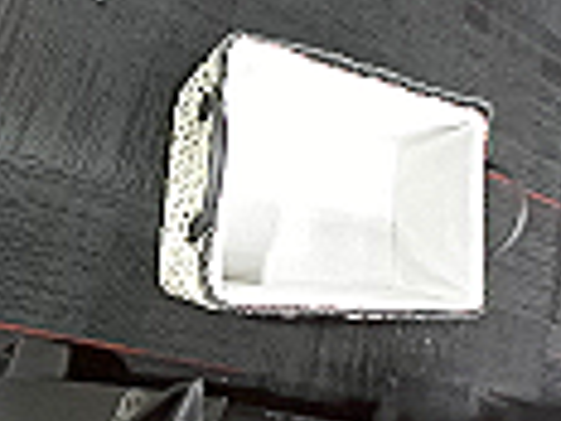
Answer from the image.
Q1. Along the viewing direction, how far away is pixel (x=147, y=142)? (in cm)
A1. 56.4 cm, roughly.

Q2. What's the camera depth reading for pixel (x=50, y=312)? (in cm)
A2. Approximately 49.2 cm.

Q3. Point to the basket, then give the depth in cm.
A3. (x=340, y=191), 68.0 cm

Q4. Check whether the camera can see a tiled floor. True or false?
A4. False.

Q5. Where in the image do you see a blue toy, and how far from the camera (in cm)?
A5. I can't spot any blue toy.

